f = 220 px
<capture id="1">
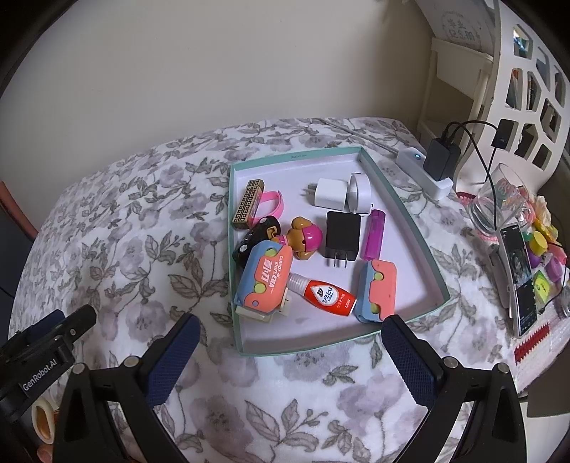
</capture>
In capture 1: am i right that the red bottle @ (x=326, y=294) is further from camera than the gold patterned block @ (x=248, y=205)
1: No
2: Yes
1
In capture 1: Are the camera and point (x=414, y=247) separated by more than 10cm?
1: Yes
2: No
1
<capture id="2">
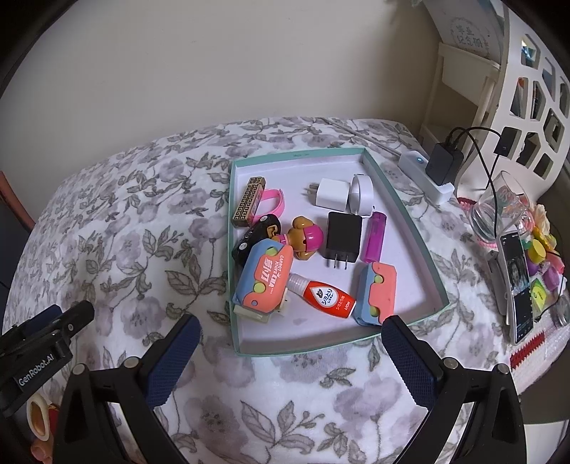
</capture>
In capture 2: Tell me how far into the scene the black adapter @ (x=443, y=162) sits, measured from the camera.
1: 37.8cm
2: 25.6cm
2
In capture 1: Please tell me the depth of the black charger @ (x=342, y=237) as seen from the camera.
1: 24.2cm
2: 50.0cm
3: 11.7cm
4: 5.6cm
1
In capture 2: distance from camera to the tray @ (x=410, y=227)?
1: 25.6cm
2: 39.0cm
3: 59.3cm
1
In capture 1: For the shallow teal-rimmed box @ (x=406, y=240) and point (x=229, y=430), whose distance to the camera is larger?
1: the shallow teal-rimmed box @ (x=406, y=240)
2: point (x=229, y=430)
1
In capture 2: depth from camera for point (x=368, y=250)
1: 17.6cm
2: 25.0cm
2
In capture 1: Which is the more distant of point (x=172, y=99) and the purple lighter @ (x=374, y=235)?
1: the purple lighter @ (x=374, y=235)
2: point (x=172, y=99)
2
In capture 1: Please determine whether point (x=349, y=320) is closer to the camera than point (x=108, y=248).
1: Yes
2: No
1
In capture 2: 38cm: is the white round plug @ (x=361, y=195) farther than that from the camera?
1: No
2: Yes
1
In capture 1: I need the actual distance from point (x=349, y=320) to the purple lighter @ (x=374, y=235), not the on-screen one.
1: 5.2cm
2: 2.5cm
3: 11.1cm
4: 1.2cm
3
